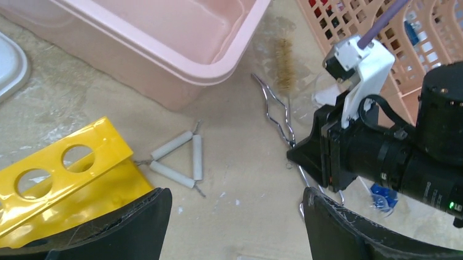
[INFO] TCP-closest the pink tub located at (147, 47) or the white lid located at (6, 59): the pink tub
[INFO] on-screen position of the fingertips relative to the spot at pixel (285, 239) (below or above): above
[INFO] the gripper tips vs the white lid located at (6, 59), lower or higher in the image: lower
